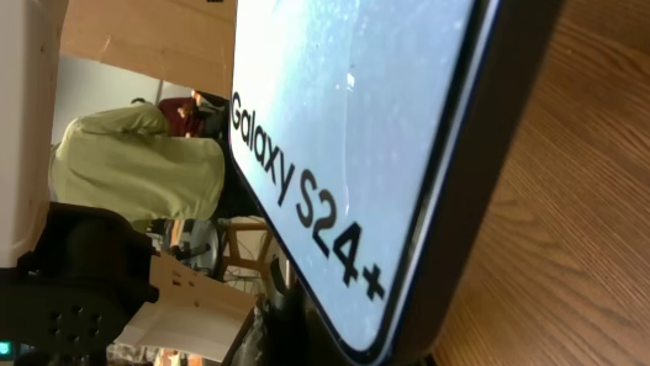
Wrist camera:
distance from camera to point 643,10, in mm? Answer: Somewhere near 356 mm.
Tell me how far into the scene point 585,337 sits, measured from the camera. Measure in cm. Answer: 34 cm from the camera.
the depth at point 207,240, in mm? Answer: About 1923 mm.
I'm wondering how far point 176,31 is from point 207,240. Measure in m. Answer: Around 1.39 m, point to point.
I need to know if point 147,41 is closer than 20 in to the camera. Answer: no
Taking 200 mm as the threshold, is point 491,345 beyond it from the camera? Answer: yes
